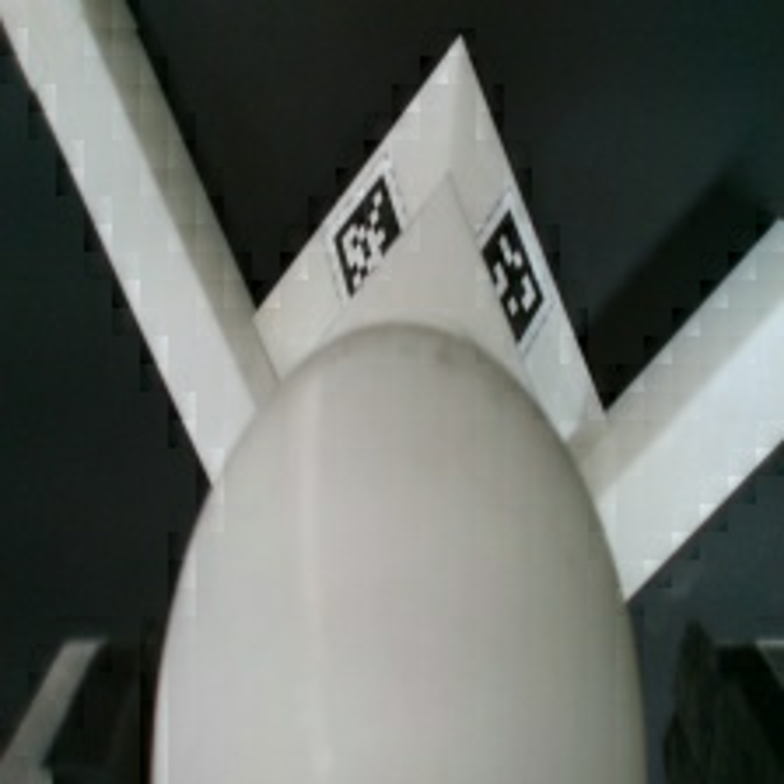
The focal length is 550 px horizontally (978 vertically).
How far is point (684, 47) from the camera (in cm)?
17.4
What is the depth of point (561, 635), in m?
0.06
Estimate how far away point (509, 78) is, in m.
0.18
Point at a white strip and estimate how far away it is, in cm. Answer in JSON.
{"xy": [110, 117], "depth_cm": 15.9}
